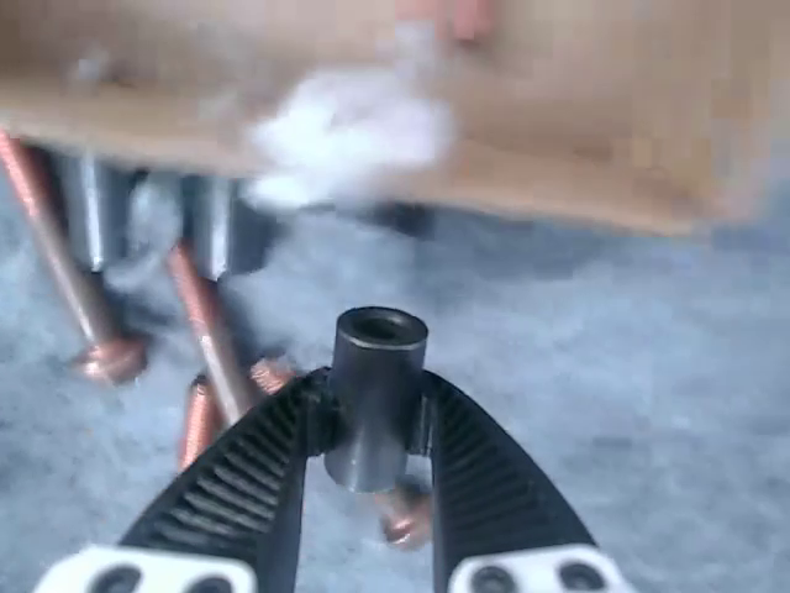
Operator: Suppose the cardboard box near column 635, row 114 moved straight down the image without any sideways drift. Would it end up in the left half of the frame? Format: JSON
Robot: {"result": "no"}
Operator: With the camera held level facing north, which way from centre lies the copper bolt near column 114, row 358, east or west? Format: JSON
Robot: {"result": "west"}
